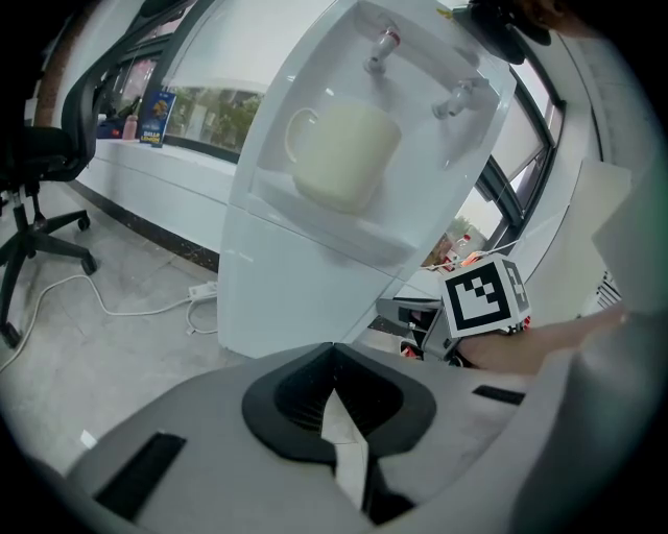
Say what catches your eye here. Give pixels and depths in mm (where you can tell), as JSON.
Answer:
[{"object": "white water dispenser", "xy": [304, 281]}, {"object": "cream mug", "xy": [343, 156], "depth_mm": 113}, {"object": "black office chair", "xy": [41, 176]}]

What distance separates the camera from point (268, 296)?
25.3 cm

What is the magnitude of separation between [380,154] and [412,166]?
10.4 centimetres

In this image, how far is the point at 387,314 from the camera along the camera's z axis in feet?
0.724

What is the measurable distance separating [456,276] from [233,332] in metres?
0.417

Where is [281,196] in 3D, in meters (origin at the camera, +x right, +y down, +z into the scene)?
(-0.058, -0.079, 0.164)

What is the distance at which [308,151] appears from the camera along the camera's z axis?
12.0cm

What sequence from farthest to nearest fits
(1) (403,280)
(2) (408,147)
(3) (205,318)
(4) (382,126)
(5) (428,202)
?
(3) (205,318) → (1) (403,280) → (5) (428,202) → (2) (408,147) → (4) (382,126)

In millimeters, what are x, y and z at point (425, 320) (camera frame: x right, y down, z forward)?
(113, 66, 171)

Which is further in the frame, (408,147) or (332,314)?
(332,314)

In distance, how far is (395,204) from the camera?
208 millimetres

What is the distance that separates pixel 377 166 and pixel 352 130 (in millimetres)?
38

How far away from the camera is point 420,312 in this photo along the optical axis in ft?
0.577

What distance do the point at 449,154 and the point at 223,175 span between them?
22.12 inches

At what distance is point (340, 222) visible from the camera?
0.171m

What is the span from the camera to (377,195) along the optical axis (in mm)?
202

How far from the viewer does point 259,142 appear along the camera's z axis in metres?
0.144

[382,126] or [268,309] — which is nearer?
[382,126]
